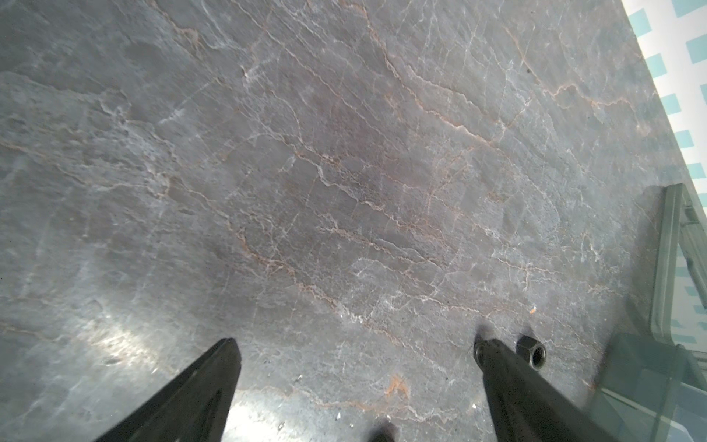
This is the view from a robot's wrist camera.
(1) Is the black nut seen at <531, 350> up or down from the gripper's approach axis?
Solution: down
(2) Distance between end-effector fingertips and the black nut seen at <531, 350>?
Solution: 17.9cm
